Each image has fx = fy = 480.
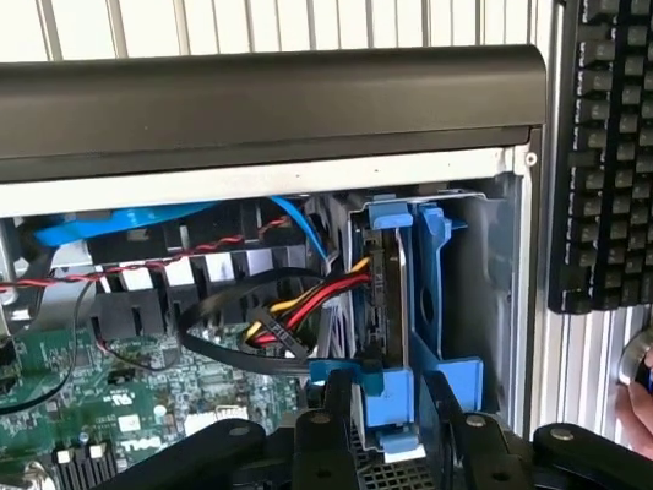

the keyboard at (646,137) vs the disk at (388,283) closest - the disk
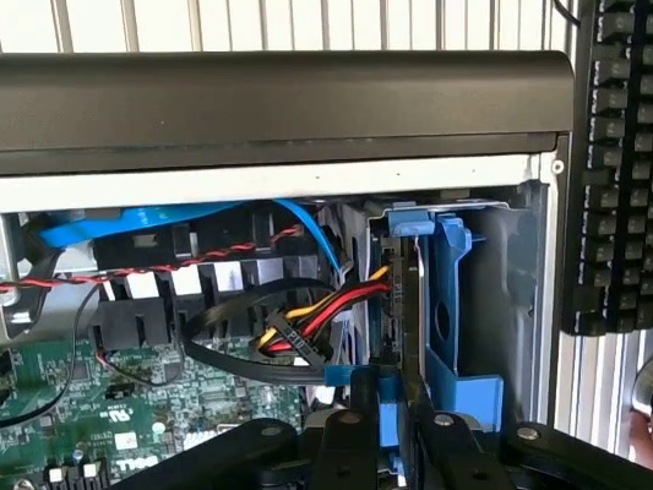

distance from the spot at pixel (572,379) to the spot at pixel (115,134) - 396 mm
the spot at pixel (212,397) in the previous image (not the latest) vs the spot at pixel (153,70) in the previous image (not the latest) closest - the spot at pixel (153,70) in the previous image (not the latest)
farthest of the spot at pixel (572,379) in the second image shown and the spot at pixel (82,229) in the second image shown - the spot at pixel (572,379) in the second image shown
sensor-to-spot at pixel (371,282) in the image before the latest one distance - 195 mm
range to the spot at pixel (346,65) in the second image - 164 mm
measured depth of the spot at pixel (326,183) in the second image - 166 mm
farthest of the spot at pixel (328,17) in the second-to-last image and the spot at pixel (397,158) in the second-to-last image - the spot at pixel (328,17) in the second-to-last image
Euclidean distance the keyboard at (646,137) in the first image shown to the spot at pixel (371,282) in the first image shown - 268 mm
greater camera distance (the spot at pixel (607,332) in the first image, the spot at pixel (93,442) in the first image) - the spot at pixel (607,332) in the first image
